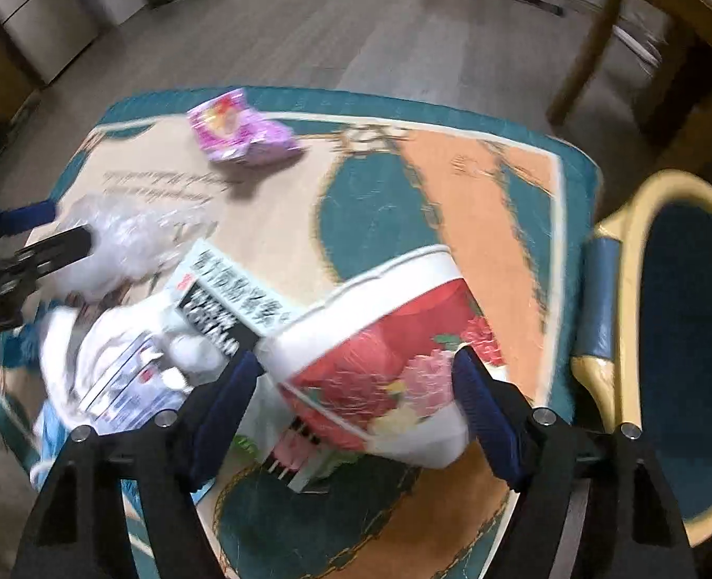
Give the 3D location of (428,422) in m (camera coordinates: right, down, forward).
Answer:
(0.026, 0.048, 0.107)

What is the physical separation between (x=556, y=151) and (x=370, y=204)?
0.135 metres

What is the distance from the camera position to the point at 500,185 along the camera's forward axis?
6.74 inches

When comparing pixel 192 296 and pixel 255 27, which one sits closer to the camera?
pixel 192 296

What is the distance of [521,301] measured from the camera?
14.9 centimetres

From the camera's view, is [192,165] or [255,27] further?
[255,27]

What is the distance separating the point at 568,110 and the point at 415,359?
58.9 centimetres

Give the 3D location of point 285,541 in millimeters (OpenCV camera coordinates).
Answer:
(-35, 128, 124)

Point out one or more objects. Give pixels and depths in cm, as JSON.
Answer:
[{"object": "desk", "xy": [464, 202], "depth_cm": 17.2}, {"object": "red flowered bowl", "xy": [385, 349], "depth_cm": 11.2}]

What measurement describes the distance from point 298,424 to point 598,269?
0.529 ft

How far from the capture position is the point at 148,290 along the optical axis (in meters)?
0.181

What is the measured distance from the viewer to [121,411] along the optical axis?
9.0 cm

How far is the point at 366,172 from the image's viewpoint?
18.7 centimetres

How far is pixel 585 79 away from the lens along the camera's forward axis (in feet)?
1.140

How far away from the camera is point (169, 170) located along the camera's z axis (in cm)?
21.1

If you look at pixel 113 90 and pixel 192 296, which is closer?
pixel 192 296

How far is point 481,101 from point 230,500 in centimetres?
66.4

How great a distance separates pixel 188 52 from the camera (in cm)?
71.6
